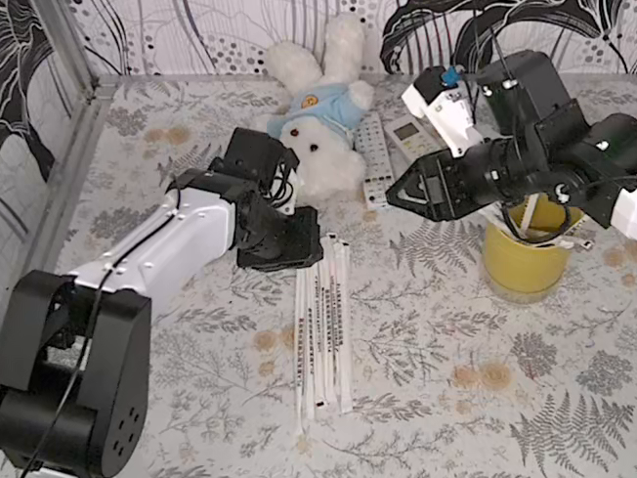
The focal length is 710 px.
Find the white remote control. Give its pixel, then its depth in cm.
(370, 139), 113.1 cm
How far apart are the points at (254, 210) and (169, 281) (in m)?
0.151
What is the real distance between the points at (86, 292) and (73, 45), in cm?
80.7
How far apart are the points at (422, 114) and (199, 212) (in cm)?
23.2
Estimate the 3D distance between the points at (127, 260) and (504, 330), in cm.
55.8
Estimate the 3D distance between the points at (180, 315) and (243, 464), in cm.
22.4
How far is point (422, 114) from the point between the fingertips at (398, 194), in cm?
10.5
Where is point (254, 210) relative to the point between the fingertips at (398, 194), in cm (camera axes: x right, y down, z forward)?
-14.5, 1.3, -5.0
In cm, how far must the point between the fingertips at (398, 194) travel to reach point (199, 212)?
22.3
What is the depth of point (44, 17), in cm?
114.1
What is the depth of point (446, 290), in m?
0.984
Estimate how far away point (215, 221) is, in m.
0.645
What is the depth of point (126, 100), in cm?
121.7
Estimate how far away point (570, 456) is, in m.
0.843
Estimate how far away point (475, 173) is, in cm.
66.9
